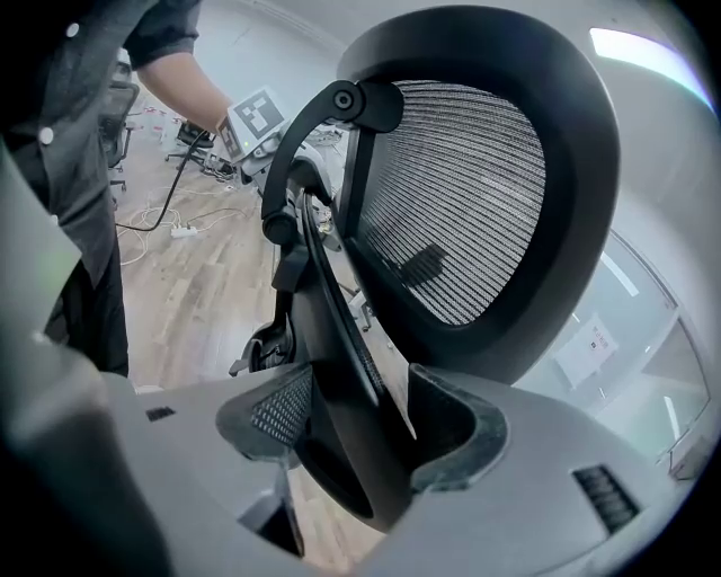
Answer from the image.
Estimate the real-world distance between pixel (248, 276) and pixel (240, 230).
23.3 inches
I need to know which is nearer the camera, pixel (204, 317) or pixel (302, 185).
Pixel (302, 185)
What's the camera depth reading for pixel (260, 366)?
10.7 inches
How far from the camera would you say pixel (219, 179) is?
62.7 inches
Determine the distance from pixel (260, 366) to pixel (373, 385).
11.0 inches
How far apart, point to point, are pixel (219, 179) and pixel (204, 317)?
79.1 inches
